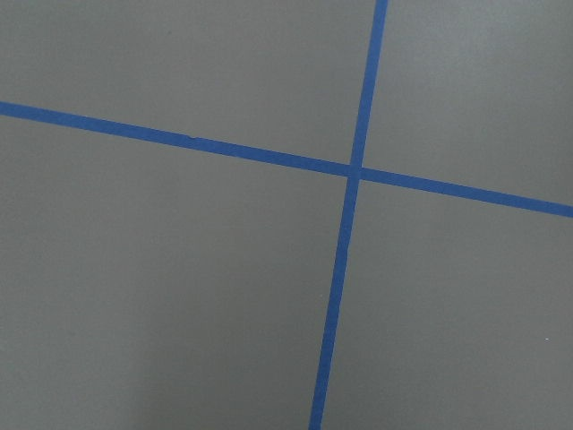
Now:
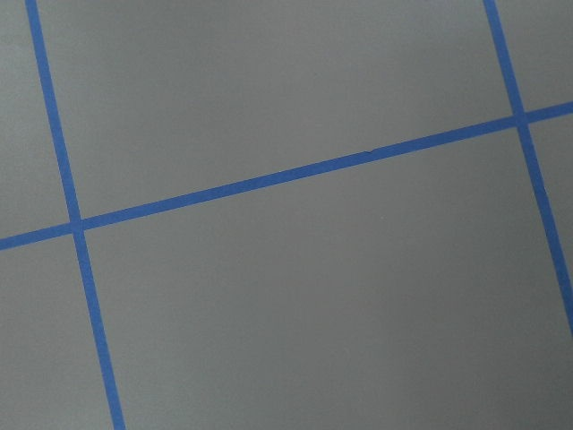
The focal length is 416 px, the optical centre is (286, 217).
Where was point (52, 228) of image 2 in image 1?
out of view
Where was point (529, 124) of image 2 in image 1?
[360, 180]
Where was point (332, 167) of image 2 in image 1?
[145, 137]
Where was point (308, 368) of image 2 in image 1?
[26, 336]
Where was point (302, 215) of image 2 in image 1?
[90, 172]
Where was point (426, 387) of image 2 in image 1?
[145, 401]
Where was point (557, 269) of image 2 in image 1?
[326, 331]
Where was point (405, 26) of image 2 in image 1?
[283, 28]
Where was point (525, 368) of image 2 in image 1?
[253, 418]
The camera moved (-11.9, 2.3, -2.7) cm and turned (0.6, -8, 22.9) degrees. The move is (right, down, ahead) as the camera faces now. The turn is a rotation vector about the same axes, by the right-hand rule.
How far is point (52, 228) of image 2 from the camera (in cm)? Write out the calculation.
Match in image 1: out of view, so can't triangulate
Depth by eye ≈ 37.1 cm
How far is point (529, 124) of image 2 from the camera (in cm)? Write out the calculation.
Match in image 1: (360, 180)
Lens distortion: small
Corrected for the turn = (360, 180) rotated by (-0.6, 8, -22.9) degrees = (400, 145)
Shift in x = 400 - 529 = -129 px
Pixels from centre = 400 - 286 = 114 px
Depth = (focal length · move right - pixels from centre · move ahead) / shift = (416 · (-11.9) - 114 · (-2.7)) / (-129) = (-4950.4 - (-307.8)) / (-129) = -4642.6 / (-129) = 36.0 cm
